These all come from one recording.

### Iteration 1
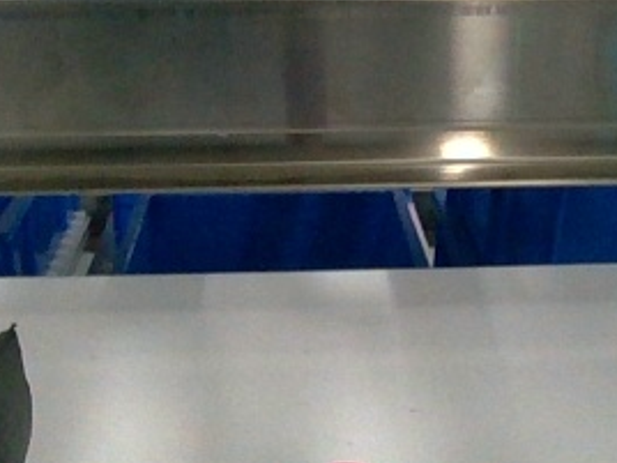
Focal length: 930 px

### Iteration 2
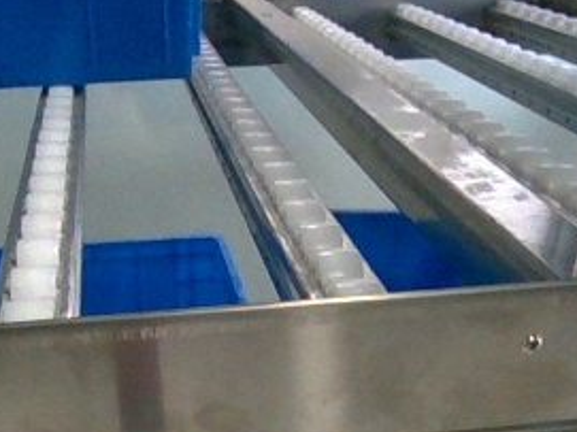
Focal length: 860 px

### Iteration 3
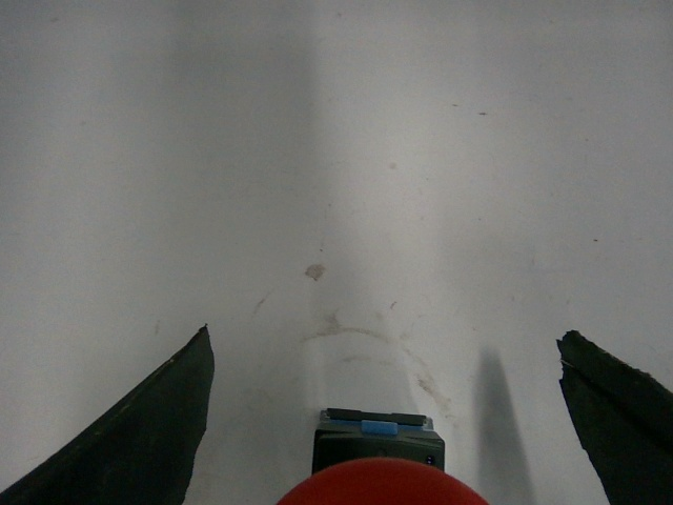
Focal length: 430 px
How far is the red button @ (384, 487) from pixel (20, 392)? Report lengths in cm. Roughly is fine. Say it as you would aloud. Eleven centimetres
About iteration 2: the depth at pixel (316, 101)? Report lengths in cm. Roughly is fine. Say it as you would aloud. Seventy-three centimetres
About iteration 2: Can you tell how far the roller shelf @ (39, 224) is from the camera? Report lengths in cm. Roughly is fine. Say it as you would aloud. Forty-seven centimetres
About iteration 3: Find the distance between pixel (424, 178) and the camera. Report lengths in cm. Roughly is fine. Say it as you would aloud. Thirteen centimetres
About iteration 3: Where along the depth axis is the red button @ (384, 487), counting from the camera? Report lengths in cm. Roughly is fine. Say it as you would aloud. Seven centimetres
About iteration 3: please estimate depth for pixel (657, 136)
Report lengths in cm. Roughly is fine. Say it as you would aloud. Fourteen centimetres
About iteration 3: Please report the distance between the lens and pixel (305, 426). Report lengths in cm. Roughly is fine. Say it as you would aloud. Twelve centimetres
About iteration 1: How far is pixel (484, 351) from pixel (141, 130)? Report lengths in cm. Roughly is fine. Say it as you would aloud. Twenty-one centimetres
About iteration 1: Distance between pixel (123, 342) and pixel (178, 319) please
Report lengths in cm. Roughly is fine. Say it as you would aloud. Three centimetres
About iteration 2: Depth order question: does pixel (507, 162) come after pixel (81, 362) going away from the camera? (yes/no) Yes
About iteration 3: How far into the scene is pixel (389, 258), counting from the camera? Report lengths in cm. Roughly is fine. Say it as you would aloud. Thirteen centimetres
